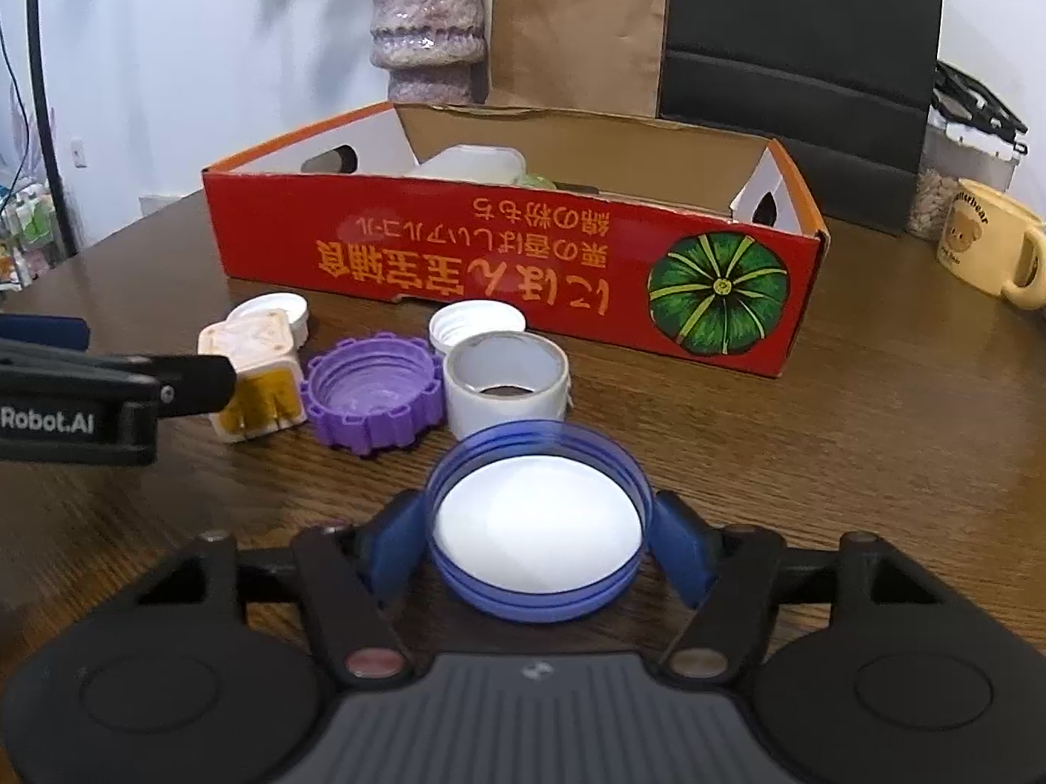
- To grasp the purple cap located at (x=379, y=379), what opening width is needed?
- Maybe 4.9 centimetres.
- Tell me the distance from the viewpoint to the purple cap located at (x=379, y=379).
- It's 20.4 centimetres away.
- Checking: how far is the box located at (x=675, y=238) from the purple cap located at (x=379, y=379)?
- Approximately 12.9 centimetres.
